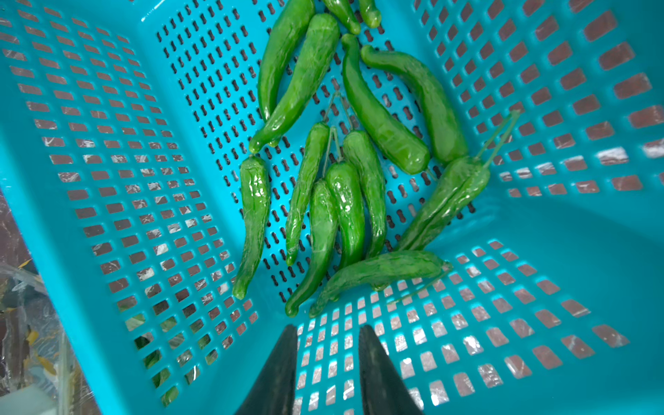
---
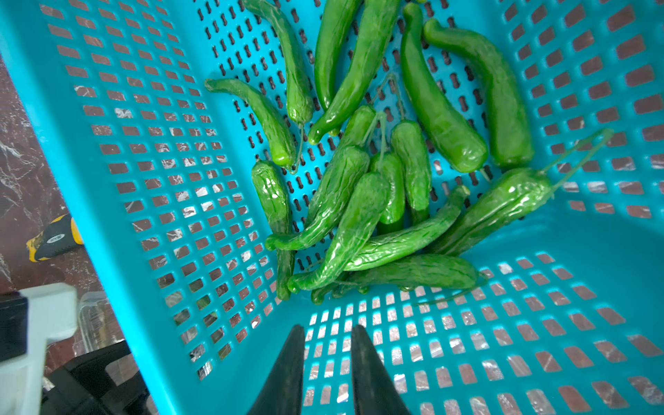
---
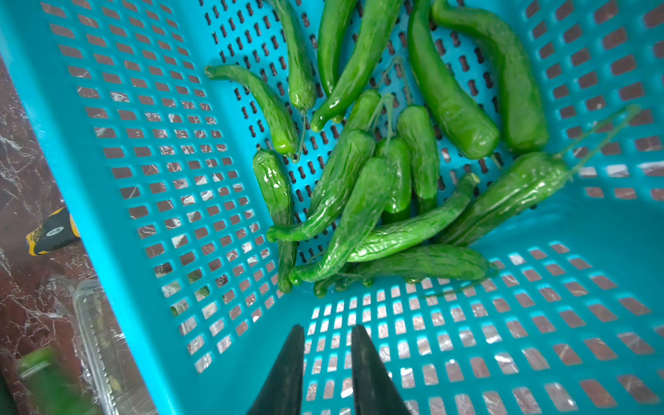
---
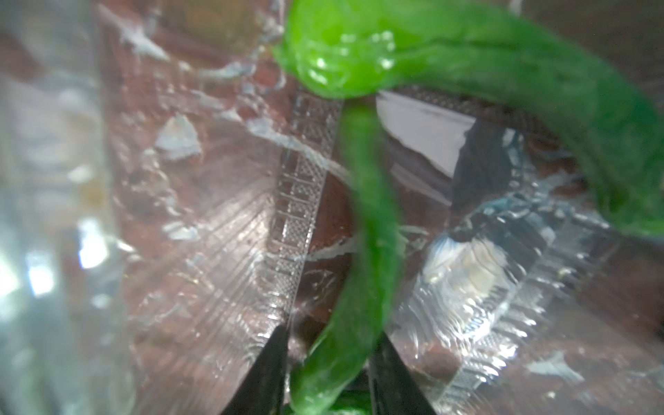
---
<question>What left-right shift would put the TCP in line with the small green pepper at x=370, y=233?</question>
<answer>0.014 m to the right.</answer>
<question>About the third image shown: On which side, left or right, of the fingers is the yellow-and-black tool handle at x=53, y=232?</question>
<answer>Left.</answer>
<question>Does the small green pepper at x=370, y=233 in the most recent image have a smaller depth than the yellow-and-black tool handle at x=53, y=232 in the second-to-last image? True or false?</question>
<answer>True.</answer>
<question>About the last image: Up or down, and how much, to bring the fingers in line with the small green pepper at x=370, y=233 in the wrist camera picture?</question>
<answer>0.045 m up.</answer>
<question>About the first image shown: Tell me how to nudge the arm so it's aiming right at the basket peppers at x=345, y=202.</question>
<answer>0.011 m to the right; 0.021 m up.</answer>
